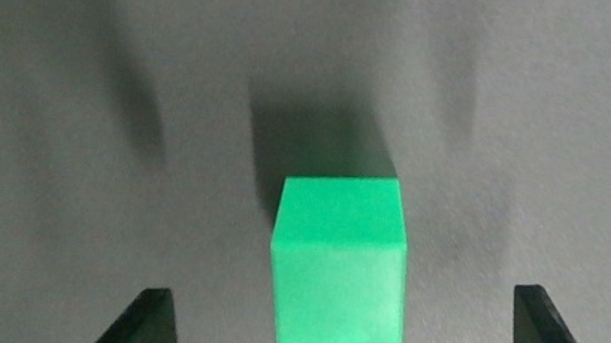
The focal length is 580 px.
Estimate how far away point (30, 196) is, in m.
0.18
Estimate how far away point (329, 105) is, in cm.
16.9
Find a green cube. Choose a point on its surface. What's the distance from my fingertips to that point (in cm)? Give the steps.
Where the fingertips would meet: at (346, 324), depth ≈ 16.4 cm
Green cube: at (339, 240), depth ≈ 15.0 cm
Ahead = object depth - fingertip depth = 15.0 - 16.4 = -1.4 cm
Right of the fingertips ≈ -0.1 cm
Down from the fingertips ≈ -2.7 cm
Total distance = sqrt(ahead^2 + right^2 + down^2) = sqrt((-1.4)^2 + (-0.1)^2 + (-2.7)^2) = 3.0 cm
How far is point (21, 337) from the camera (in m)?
0.20
